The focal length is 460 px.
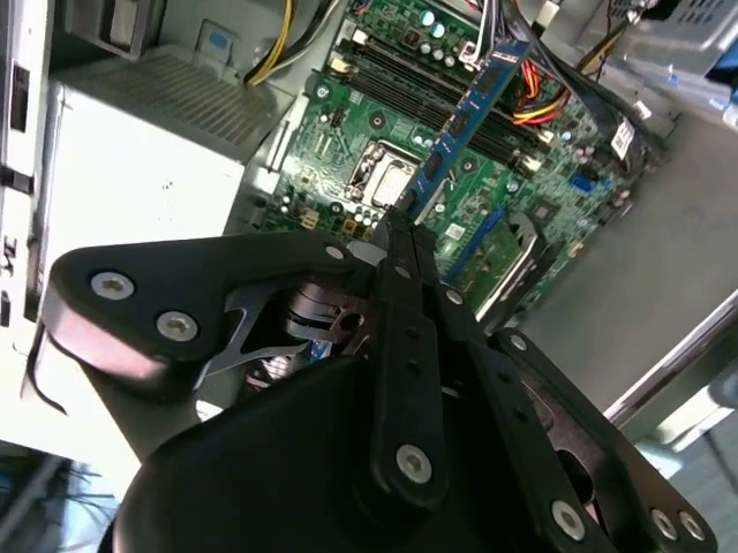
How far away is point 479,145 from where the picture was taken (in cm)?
32.5

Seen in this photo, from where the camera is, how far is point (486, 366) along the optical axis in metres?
0.094

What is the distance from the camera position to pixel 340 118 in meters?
0.321

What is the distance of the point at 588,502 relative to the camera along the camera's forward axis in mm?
92

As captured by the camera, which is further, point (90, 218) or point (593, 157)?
point (593, 157)

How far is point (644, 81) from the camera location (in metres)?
0.276

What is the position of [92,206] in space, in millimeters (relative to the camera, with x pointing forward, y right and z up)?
(208, -126, 31)

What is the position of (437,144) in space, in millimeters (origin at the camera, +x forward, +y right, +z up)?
(175, 27, 50)

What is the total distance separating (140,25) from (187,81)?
0.084 m

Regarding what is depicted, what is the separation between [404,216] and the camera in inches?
6.69

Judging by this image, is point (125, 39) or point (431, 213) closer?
point (125, 39)

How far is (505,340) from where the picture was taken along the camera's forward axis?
119 millimetres

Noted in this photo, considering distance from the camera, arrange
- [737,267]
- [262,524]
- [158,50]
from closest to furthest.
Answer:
[262,524], [737,267], [158,50]

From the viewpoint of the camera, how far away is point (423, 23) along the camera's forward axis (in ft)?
0.930

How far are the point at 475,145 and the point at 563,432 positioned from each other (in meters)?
0.261

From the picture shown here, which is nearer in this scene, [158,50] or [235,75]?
[158,50]

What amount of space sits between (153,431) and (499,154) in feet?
1.016

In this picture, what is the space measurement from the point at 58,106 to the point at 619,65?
0.943 ft

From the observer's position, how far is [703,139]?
0.300m

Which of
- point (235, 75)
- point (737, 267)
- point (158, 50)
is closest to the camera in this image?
point (737, 267)

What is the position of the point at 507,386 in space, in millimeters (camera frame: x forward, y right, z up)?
(90, 28, -22)

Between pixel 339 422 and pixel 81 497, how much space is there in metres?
2.402

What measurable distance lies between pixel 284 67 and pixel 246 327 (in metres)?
0.269
